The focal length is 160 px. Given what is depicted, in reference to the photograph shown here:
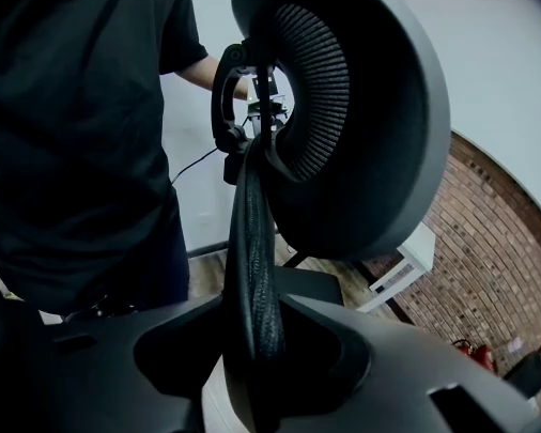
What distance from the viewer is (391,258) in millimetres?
1251

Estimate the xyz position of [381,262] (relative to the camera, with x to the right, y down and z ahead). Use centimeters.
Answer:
(104.3, 42.5, 133.7)

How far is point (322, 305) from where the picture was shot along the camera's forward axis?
0.081 meters

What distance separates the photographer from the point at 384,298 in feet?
2.622

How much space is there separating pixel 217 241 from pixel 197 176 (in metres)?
0.541

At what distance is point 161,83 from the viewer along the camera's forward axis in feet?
1.403

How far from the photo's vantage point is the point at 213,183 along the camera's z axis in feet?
2.746

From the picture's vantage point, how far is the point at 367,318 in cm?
7.3

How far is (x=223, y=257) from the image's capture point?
47.13 inches

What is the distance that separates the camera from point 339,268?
4.933ft

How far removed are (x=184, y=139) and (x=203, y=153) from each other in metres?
0.113

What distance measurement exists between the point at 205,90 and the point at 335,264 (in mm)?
1674

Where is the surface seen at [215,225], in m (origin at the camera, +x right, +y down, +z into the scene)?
(-0.365, 0.056, 1.033)

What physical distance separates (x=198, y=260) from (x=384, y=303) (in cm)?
173.1

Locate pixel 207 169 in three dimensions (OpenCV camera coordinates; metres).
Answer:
(-0.316, -0.241, 0.770)

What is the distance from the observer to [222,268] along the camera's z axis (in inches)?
44.04

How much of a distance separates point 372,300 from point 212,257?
3.775 feet
